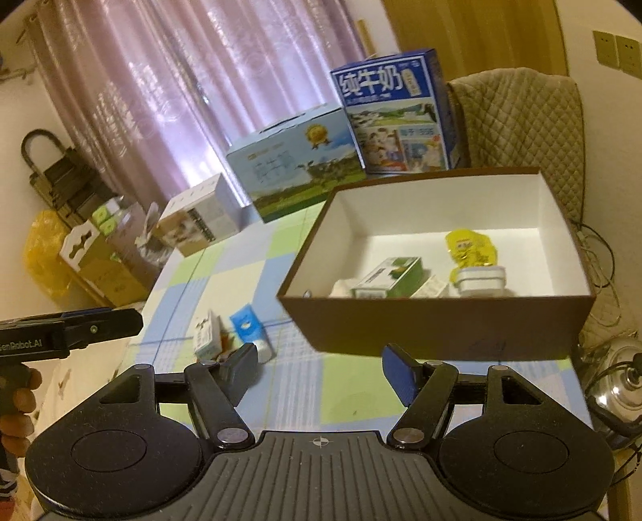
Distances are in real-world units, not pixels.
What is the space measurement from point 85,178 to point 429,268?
2199mm

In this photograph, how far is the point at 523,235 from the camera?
0.412 meters

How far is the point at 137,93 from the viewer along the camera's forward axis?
4.093 feet

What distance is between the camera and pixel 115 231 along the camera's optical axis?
1.173 metres

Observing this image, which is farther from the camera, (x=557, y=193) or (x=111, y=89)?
(x=111, y=89)

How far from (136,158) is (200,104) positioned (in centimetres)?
59.3

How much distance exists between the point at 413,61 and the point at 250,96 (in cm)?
118.3

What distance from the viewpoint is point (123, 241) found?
1.196 meters

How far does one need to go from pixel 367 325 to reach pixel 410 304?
0.219 ft

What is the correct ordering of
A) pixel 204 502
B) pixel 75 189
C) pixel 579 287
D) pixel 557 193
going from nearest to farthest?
pixel 204 502 → pixel 579 287 → pixel 557 193 → pixel 75 189

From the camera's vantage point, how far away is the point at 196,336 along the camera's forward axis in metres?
0.467

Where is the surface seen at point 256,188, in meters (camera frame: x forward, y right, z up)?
(0.670, -0.150, 0.209)

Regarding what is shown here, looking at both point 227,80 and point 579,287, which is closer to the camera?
point 579,287

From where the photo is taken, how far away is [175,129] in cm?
143.3

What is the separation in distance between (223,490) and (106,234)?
1767 millimetres

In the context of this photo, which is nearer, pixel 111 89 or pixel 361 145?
pixel 361 145

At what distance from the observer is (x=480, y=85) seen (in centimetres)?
53.0

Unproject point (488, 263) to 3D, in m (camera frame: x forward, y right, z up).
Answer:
(0.392, 0.245, 0.021)

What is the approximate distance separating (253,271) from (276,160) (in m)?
0.253

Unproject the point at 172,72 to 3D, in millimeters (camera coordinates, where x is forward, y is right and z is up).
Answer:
(1193, -802, 1109)

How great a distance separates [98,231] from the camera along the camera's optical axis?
1364 millimetres

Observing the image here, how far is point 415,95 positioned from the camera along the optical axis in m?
0.501

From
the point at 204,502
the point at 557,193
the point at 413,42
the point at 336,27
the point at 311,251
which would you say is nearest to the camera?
the point at 204,502
